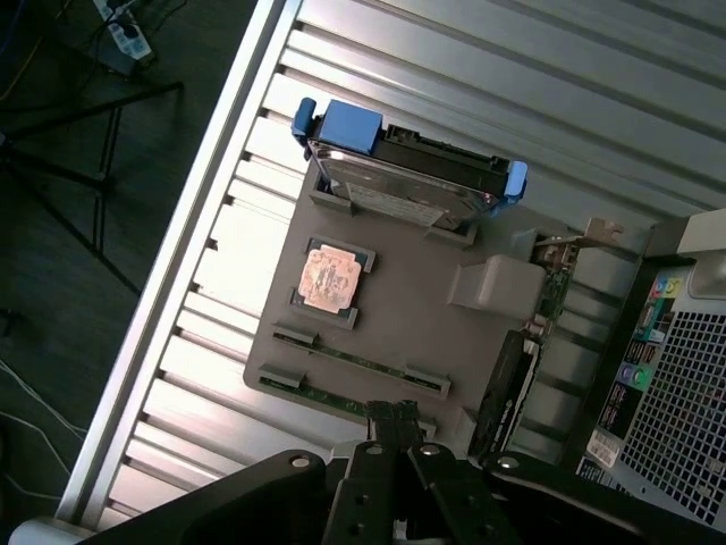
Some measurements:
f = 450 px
The holder located at (420, 319) vs the point at (138, 137), which is nearer the lens?
Answer:
holder located at (420, 319)
What's the camera's distance to the point at (386, 459)? Report lengths in mm. Roughly is fine. Just the number.
Answer:
102
Distance of the point at (445, 421) from the lens? Report lengths in mm. Roughly is fine. Just the number.
Answer:
358
Based on this photo, what's the distance between the point at (445, 421) and the holder located at (420, 319)? Report lengths in mm. Roughly is fine. Just the number.
Answer:
84
